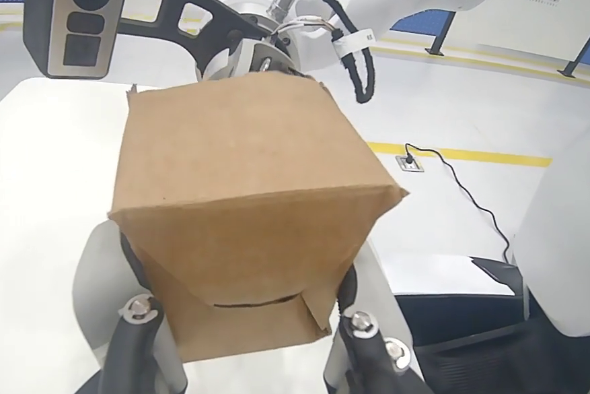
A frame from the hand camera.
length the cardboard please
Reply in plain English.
0.109 metres or so.

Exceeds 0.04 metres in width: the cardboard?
Yes.

